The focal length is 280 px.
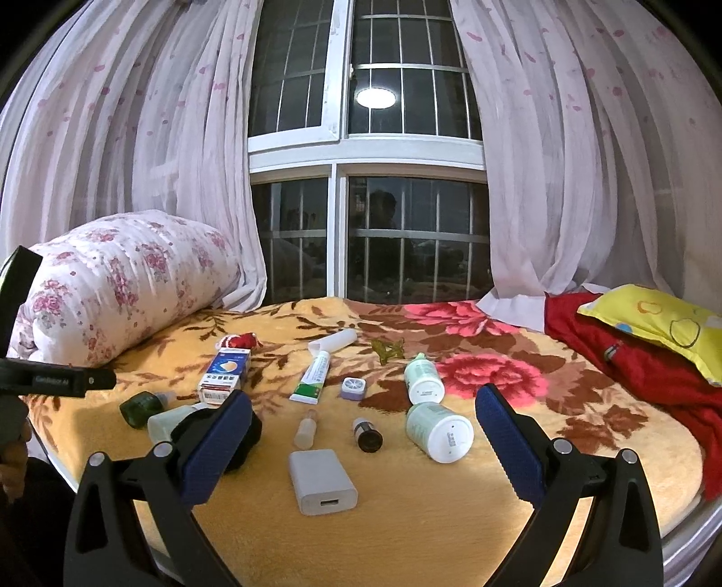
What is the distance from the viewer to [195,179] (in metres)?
0.67

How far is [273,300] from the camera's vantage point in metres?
0.92

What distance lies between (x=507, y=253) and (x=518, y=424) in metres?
0.60

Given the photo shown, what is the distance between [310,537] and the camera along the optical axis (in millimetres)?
132

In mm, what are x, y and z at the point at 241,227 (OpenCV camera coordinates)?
(-350, -246, 710)

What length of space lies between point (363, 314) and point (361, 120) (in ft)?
2.04

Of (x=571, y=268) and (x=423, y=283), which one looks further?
(x=423, y=283)

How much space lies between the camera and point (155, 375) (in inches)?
13.70

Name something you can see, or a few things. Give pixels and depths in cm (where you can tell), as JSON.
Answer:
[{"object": "white charger block", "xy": [321, 481], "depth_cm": 16.0}, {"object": "window", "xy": [366, 234]}, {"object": "red cloth", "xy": [632, 361]}, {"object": "small dark vial", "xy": [368, 434], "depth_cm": 23.6}]

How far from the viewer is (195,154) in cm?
63.8

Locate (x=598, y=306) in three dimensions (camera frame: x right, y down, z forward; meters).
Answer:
(0.479, -0.014, 0.418)

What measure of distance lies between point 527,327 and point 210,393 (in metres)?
0.63

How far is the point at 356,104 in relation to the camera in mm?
723

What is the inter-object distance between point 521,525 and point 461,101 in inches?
40.58

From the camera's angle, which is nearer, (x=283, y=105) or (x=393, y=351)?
(x=393, y=351)

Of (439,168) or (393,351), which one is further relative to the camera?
(439,168)

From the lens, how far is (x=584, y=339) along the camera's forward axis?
43.7cm

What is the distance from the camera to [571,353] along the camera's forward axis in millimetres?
448
